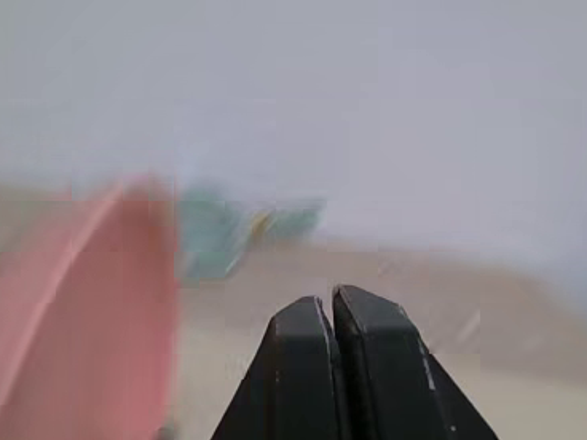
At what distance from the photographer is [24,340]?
10.5cm

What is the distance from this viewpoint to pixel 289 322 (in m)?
0.08

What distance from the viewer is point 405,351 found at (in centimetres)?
7.3

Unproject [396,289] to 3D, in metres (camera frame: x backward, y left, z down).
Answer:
(-0.594, -0.097, 0.066)

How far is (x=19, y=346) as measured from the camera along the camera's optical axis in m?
0.10

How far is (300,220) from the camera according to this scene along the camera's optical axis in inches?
23.41

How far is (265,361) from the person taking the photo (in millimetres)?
76

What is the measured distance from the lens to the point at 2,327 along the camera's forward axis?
0.10m

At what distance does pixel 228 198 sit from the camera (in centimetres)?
63.7

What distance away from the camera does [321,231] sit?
656 millimetres
